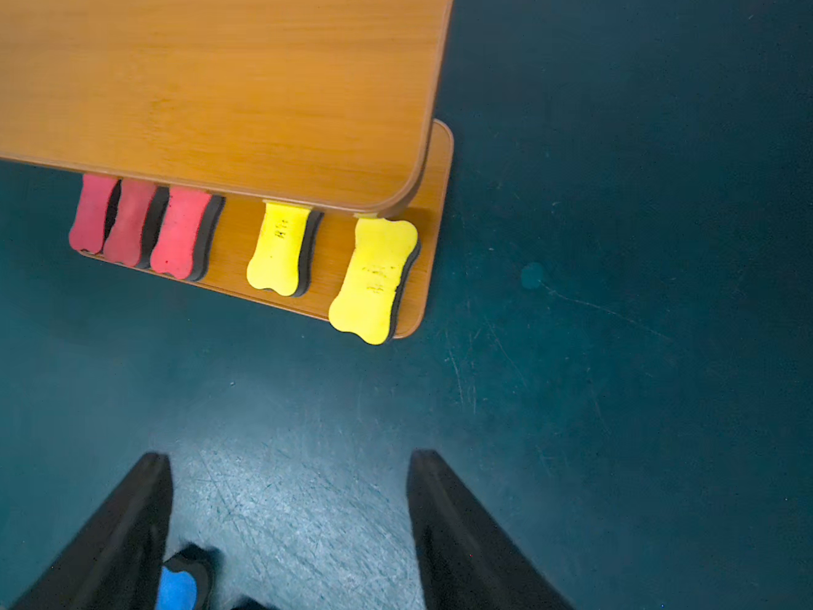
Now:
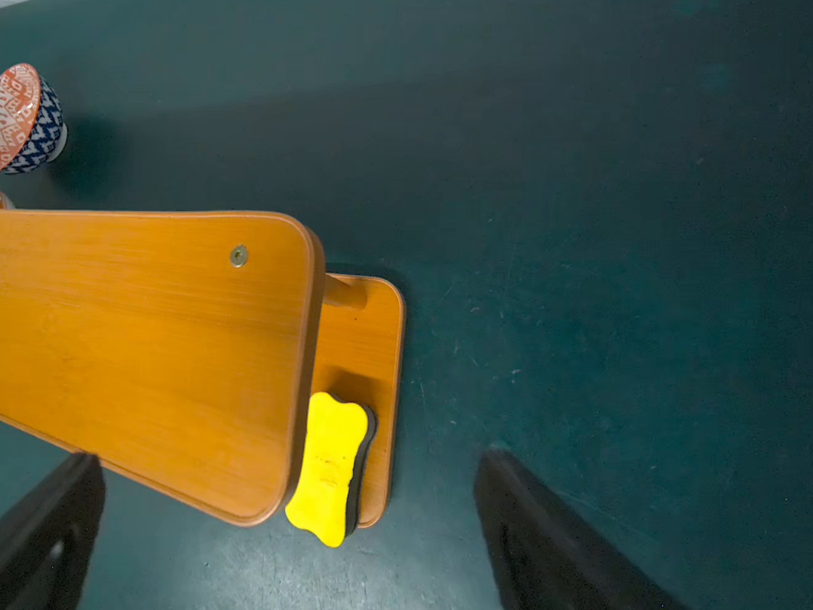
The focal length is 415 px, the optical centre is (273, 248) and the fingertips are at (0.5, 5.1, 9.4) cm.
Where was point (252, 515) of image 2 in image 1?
[380, 201]
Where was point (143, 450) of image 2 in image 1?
[253, 167]
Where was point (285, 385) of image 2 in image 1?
[421, 88]
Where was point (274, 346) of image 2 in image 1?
[408, 57]
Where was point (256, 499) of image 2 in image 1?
[387, 187]
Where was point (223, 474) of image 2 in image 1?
[347, 173]
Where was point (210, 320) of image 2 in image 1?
[333, 44]
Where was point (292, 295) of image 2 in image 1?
[430, 10]
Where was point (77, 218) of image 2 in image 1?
out of view
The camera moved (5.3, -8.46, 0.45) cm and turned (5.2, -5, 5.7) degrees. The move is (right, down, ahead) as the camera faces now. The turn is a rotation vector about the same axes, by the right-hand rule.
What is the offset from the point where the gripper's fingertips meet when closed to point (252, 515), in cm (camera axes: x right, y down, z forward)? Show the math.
In image 1: (380, 201)
Lens distortion: small
With the camera's turn undone = (380, 201) rotated by (-5.2, 5, -5.7) degrees = (415, 226)
Shift in y = 226 - 515 = -289 px
Pixels from centre = 226 - 248 = -22 px
Depth = (focal length * move down - pixels from centre * move ahead) / shift = (415 * (-8.46) - (-22) * 0.45) / (-289) = (-3510.9 - (-9.9)) / (-289) = -3501 / (-289) = 12.1 cm
Right of the camera ≈ -0.6 cm
Down from the camera ≈ 7.3 cm
From the fingertips = (right, down, depth) - fingertips = (-0.6, 7.3, 12.1) - (0.5, 5.1, 9.4) = (-1.1, 2.2, 2.7) cm
If I closed now, would that point be between the fingertips? no
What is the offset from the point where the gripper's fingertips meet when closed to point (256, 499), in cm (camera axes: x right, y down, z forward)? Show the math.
In image 1: (387, 187)
Lens distortion: small
With the camera's turn undone = (387, 187) rotated by (-5.2, 5, -5.7) degrees = (421, 211)
Shift in y = 211 - 499 = -288 px
Pixels from centre = 211 - 248 = -37 px
Depth = (focal length * move down - pixels from centre * move ahead) / shift = (415 * (-8.46) - (-37) * 0.45) / (-288) = (-3510.9 - (-16.65)) / (-288) = -3494.25 / (-288) = 12.1 cm
Right of the camera ≈ -0.5 cm
Down from the camera ≈ 6.9 cm
From the fingertips = (right, down, depth) - fingertips = (-0.5, 6.9, 12.1) - (0.5, 5.1, 9.4) = (-1.0, 1.8, 2.7) cm
If I closed now, would that point be between the fingertips? no
